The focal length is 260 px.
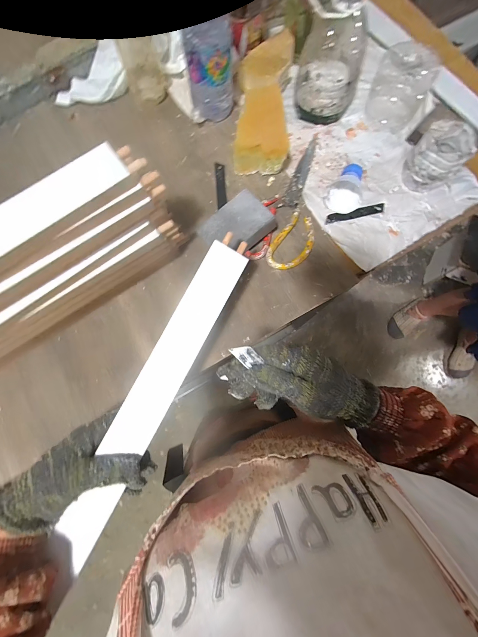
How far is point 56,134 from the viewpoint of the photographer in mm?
455

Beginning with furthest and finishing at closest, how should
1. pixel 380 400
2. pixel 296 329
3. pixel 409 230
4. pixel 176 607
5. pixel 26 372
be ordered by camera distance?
pixel 296 329, pixel 409 230, pixel 26 372, pixel 380 400, pixel 176 607

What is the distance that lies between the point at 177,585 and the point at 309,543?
8.6cm

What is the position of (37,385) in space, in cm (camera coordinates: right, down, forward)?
(-28.7, 9.5, 37.1)

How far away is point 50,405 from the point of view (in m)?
0.362

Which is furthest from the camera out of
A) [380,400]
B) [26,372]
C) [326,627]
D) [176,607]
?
[26,372]

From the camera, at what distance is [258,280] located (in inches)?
15.52

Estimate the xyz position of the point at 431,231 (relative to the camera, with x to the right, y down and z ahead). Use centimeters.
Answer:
(30.3, -13.7, 41.1)

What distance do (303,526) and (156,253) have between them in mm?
325

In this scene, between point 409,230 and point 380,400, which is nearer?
point 380,400

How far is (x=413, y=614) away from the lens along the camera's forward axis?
129 mm

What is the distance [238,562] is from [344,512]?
74 millimetres

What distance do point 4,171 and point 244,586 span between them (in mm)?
648

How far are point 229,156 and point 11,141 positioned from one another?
1.259 ft

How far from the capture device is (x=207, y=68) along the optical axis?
0.367 metres

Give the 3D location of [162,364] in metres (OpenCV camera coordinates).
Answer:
(-0.086, 0.051, 0.290)

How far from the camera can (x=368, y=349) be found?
1195 millimetres

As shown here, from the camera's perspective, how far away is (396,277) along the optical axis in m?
1.252

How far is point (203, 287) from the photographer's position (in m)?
0.298

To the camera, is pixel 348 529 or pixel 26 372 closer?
pixel 348 529

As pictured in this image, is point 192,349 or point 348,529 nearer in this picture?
point 348,529

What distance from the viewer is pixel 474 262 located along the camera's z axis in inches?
40.02

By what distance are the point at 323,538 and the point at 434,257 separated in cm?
141.2
